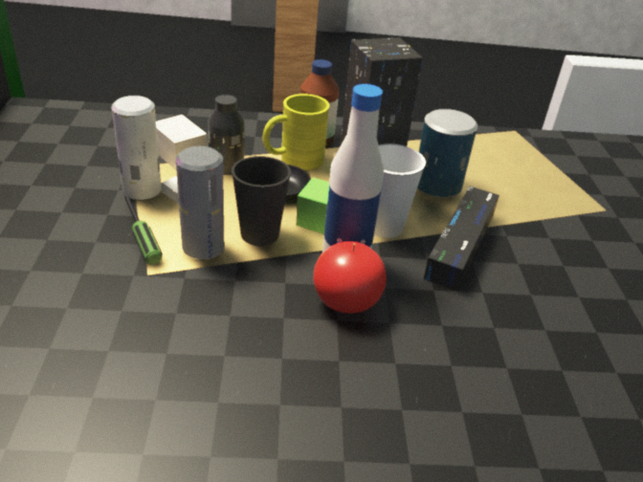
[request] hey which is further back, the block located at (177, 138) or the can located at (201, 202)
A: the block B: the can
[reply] A
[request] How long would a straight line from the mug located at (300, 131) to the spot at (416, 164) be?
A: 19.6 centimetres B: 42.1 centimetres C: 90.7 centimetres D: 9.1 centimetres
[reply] A
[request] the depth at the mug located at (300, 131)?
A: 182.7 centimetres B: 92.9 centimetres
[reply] B
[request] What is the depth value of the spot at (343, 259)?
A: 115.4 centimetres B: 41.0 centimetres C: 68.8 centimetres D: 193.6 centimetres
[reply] C
